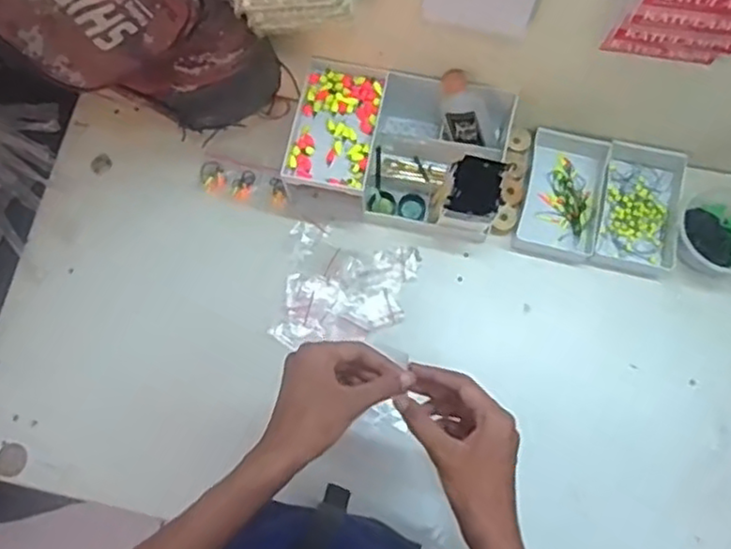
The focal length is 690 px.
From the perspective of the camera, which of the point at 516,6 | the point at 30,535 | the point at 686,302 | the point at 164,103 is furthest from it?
the point at 30,535

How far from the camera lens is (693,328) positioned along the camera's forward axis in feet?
2.462

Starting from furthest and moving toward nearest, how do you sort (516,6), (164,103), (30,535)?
(30,535) → (164,103) → (516,6)

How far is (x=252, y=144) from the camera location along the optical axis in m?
0.821

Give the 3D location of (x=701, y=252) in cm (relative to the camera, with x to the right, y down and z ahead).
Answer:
(36.0, -2.5, 75.6)

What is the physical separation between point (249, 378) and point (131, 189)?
26.7 cm

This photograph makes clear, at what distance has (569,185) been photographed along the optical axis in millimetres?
800

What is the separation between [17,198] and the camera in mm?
792

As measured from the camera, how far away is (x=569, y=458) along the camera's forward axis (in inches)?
29.46

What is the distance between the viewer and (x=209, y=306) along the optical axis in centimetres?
77.7

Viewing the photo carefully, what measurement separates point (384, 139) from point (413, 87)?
2.81 inches

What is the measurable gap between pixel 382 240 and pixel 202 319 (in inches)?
8.75

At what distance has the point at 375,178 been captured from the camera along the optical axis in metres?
0.775

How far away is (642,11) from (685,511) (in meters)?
0.483

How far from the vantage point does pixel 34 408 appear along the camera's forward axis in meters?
0.749

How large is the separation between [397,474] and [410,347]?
0.436 ft

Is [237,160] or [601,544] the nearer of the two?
[601,544]

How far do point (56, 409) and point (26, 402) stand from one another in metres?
0.033

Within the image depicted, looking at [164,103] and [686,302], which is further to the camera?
[686,302]

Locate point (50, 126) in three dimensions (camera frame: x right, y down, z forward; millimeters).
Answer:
(-378, -178, 800)

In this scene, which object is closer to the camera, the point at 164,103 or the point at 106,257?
the point at 164,103

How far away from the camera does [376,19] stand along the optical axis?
0.637 m

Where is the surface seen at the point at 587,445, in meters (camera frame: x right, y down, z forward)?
(0.233, 0.178, 0.748)
